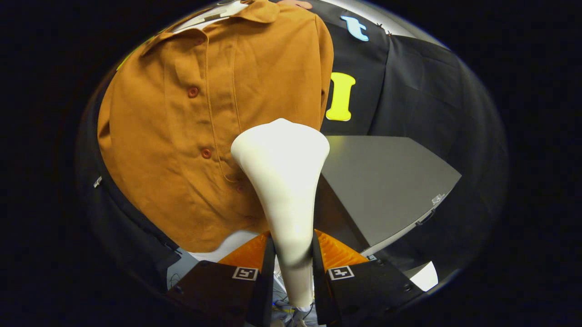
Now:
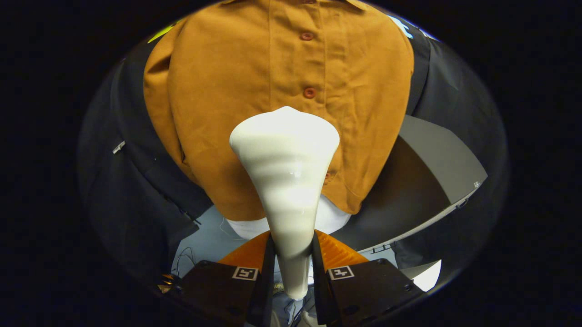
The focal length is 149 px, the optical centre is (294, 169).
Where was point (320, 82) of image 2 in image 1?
[212, 140]
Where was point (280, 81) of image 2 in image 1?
[180, 147]
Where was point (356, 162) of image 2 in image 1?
hidden
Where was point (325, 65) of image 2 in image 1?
[212, 122]
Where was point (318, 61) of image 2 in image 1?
[205, 120]
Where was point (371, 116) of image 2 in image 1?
hidden
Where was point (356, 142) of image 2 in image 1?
hidden
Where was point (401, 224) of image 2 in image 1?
hidden
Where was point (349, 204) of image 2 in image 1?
hidden
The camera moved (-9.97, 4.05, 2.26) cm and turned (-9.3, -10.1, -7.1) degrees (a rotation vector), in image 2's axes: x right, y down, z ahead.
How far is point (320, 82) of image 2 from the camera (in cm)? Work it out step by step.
Match in image 1: (212, 140)
Lens distortion: too large to triangulate
Depth ≈ 14.9 cm
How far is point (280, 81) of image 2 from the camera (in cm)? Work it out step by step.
Match in image 1: (180, 147)
Lens distortion: too large to triangulate
Depth ≈ 14.7 cm
